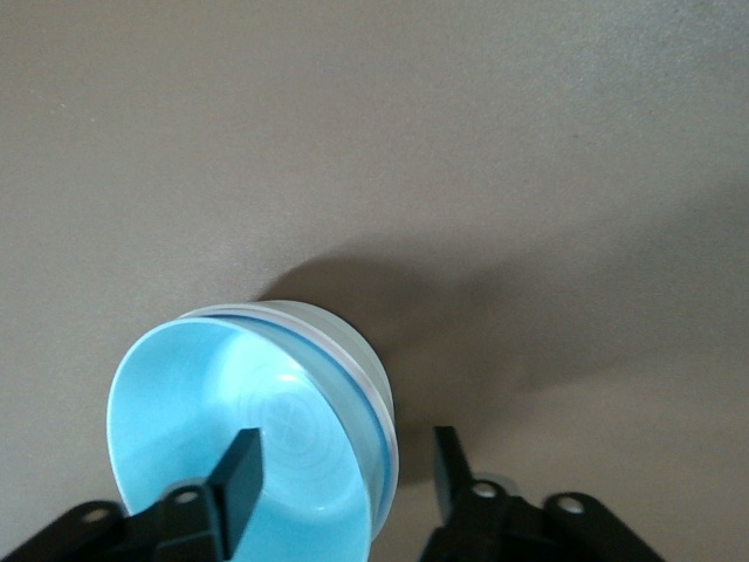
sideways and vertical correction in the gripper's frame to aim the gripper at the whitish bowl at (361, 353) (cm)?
0.4 cm to the right, then 2.8 cm up.

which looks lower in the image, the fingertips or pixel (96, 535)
Pixel (96, 535).

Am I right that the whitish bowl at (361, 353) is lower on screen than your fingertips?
No.

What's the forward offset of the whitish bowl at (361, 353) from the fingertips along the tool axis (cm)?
2.8 cm.

